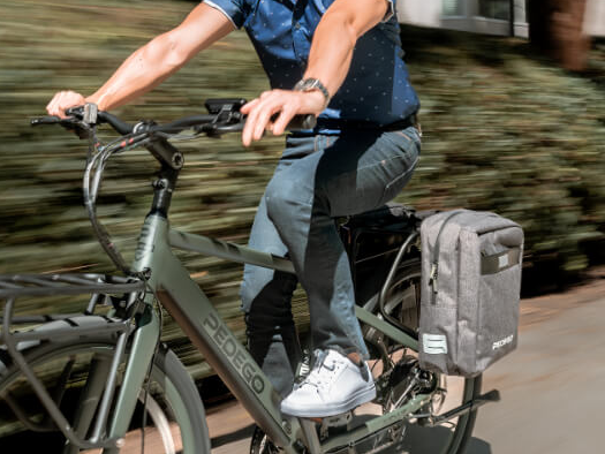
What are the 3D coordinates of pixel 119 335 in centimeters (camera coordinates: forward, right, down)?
(238, -44, 26)

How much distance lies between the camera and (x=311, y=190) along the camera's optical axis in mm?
2917

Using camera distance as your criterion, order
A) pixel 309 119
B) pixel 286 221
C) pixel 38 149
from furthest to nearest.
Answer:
pixel 38 149
pixel 286 221
pixel 309 119

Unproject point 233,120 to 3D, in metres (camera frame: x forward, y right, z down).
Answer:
(2.43, -0.17, -0.26)

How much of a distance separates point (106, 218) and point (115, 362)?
1649 millimetres

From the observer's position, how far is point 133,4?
5108 millimetres

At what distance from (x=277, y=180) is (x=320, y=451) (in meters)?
0.82

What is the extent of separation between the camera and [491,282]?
3.33 meters

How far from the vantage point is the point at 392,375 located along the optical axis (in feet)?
11.4

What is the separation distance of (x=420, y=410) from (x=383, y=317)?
40 cm

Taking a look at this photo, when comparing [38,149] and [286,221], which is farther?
[38,149]

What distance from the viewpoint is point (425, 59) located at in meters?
6.67

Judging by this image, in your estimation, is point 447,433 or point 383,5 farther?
point 447,433

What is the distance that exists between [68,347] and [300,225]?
87 centimetres

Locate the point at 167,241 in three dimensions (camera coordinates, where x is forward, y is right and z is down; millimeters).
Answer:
(2534, -344, 37)

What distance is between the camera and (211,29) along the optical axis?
2.98 meters

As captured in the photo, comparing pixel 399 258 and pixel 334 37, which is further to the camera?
pixel 399 258

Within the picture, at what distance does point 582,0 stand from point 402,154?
599cm

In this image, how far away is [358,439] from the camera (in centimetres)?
315

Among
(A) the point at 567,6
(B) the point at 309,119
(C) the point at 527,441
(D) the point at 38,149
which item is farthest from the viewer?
(A) the point at 567,6

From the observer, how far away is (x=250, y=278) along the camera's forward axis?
10.1 feet

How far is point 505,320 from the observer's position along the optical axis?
3430 mm

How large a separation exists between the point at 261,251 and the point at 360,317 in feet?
1.50
